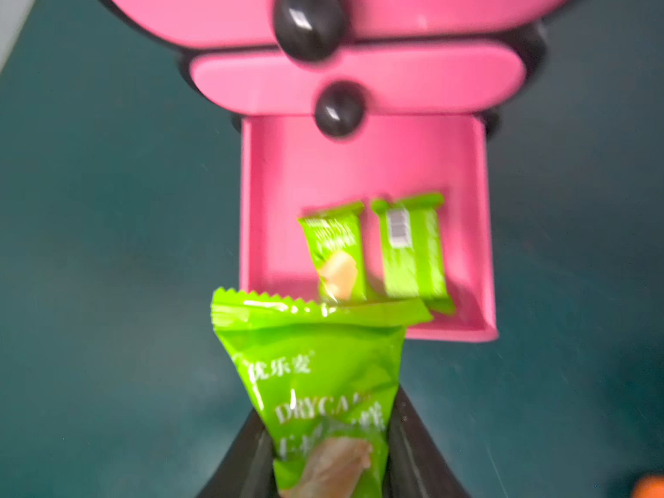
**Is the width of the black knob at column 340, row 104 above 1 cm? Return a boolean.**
True

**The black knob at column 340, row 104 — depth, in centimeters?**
12.2 cm

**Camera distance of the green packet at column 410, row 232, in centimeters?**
18.0 cm

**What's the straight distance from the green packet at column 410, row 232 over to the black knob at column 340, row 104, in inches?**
3.5 in

